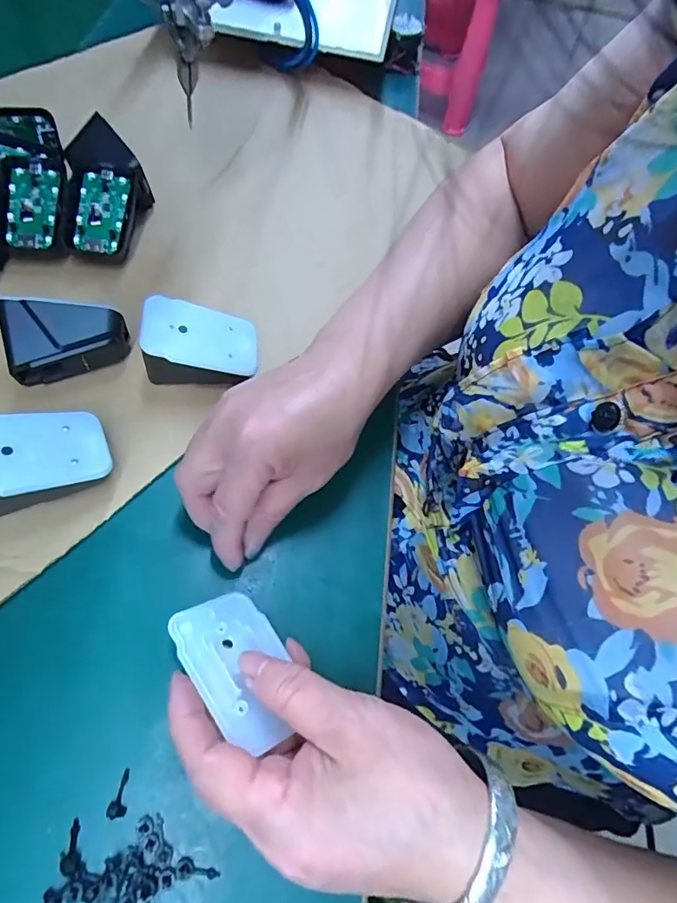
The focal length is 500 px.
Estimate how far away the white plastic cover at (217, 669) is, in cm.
22.4
